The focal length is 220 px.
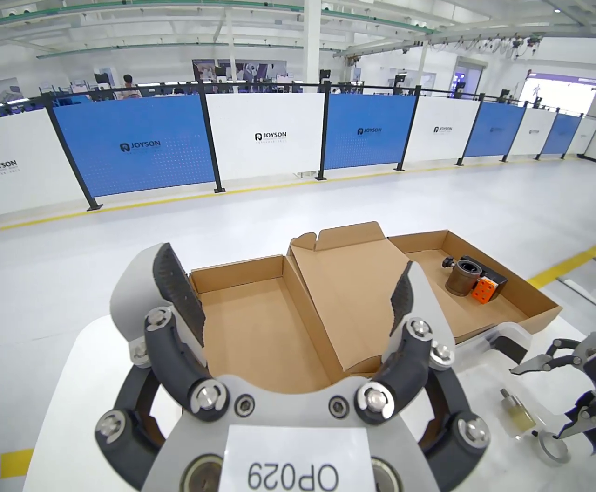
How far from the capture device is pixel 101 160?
2.20 meters

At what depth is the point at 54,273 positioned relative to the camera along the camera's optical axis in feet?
4.98

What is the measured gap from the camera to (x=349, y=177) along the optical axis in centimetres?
319.2

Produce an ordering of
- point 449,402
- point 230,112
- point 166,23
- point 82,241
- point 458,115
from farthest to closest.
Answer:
point 166,23 → point 458,115 → point 230,112 → point 82,241 → point 449,402

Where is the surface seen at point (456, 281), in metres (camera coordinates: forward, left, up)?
(0.498, -0.384, -0.071)

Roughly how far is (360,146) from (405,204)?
3.885ft

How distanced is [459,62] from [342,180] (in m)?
4.52

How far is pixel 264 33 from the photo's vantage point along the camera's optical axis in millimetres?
4340

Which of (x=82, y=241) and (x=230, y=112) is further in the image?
(x=230, y=112)

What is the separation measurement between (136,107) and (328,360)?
2.81m

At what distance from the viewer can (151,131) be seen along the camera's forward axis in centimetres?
222.6

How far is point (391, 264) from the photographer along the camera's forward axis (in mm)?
506

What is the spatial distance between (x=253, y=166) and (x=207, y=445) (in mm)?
2996

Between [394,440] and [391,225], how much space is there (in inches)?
89.65

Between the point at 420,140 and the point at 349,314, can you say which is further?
the point at 420,140

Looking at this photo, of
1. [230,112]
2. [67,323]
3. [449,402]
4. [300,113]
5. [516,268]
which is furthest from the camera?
[300,113]

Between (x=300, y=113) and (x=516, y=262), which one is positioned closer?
(x=516, y=262)

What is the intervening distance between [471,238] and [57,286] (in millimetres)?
3260

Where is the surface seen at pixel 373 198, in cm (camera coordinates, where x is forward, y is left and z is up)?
(260.6, -99.5, 61.7)

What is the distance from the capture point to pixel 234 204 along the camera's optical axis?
2.40 meters

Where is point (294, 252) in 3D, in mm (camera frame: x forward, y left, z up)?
(515, -13, -4)

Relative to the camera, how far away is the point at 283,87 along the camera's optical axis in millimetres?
2610

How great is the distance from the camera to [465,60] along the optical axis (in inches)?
174.23
